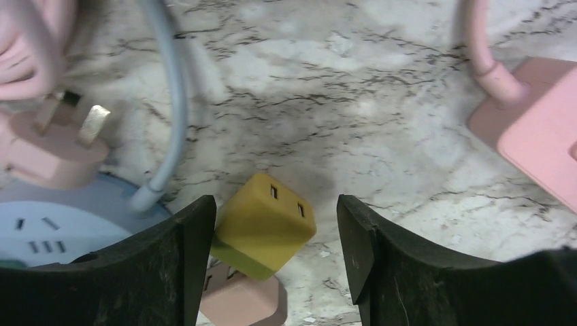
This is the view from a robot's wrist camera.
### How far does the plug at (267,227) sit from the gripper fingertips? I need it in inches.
0.6

